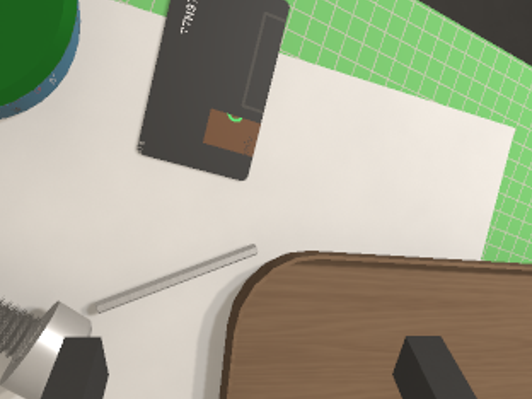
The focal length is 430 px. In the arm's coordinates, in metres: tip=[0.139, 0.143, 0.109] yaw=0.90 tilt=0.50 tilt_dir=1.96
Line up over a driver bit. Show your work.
Driver bit: pixel (174, 278)
Going straight down, the gripper lands at: (183, 271)
Error right in the picture ~ -0.005 m
Error up in the picture ~ -0.004 m
Picture right, in the arm's axes = (cos(yaw), sin(yaw)) = (cos(0.90), sin(0.90)) = (0.622, 0.783)
Picture up, in the arm's axes = (-sin(yaw), cos(yaw)) = (-0.783, 0.622)
Move = error right * picture right + error up * picture up = -0.005 * (0.622, 0.783) + (-0.004) * (-0.783, 0.622) = (0.000, -0.006) m
Goal = tip + move = (0.139, 0.143) + (0.000, -0.006) = (0.139, 0.137) m
Length of the move = sqrt(0.000**2 + (-0.006)**2) = 0.006 m
Already lined up (within 0.02 m)? 0.006 < 0.02, so yes
